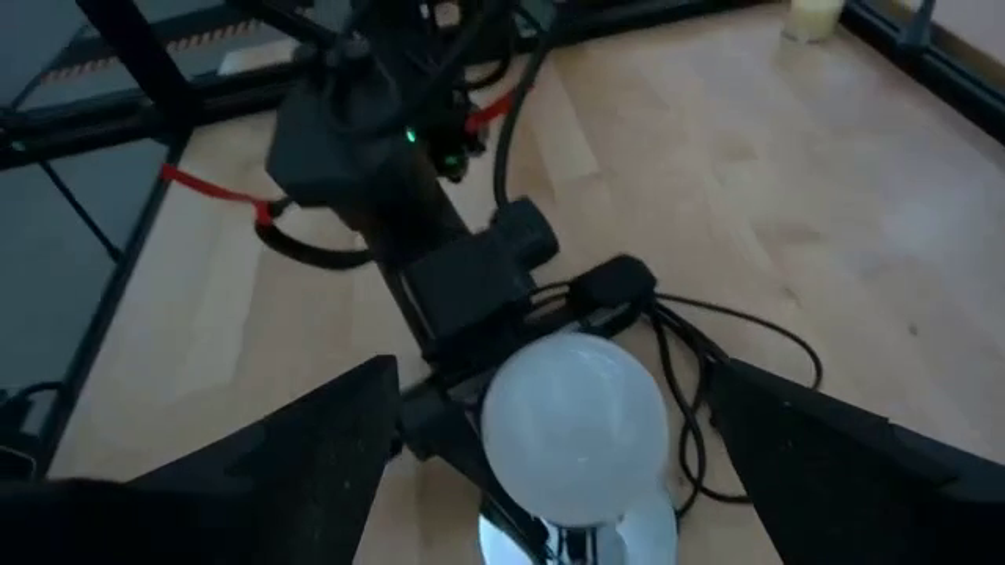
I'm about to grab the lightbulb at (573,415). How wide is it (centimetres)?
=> About 5.8 centimetres.
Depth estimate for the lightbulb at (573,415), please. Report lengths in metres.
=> About 0.157 metres.
